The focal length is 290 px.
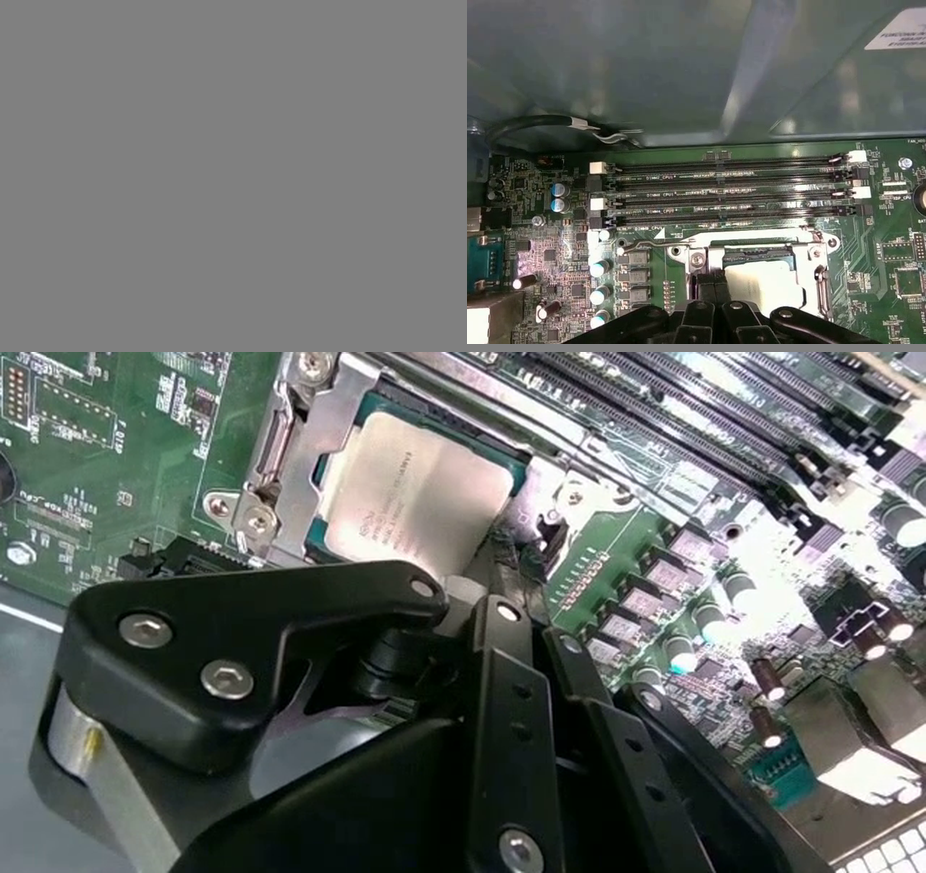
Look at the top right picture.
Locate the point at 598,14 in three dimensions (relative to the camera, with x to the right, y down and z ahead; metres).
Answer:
(-0.022, -0.037, 0.065)

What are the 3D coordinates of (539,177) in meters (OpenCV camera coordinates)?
(-0.096, 0.001, 0.174)

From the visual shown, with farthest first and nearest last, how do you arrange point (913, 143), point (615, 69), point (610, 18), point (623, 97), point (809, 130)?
1. point (913, 143)
2. point (809, 130)
3. point (623, 97)
4. point (615, 69)
5. point (610, 18)

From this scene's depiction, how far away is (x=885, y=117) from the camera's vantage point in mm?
143

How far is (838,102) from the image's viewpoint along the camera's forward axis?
0.388 feet

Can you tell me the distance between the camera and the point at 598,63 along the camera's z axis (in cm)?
8.5

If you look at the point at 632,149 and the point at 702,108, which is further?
the point at 632,149

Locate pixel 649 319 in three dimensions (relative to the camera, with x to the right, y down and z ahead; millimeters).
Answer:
(-16, 52, 101)

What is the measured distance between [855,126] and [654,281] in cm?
14.6

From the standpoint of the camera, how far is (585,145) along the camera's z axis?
6.50 inches

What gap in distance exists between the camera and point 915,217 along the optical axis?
174 millimetres

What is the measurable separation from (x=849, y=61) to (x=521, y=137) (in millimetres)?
137

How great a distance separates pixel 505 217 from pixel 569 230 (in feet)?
0.123

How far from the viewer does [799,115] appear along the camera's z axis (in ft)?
0.438

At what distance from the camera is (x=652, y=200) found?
0.171 metres

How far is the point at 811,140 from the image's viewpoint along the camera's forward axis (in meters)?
0.176

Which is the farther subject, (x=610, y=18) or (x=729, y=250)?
(x=729, y=250)

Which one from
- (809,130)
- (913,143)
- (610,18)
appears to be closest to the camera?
(610,18)

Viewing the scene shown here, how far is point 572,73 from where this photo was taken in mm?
91

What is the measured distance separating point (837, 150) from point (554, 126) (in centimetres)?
16.0

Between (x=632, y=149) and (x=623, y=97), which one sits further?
(x=632, y=149)

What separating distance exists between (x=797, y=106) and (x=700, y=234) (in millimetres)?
89

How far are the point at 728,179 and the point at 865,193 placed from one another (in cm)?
7.7
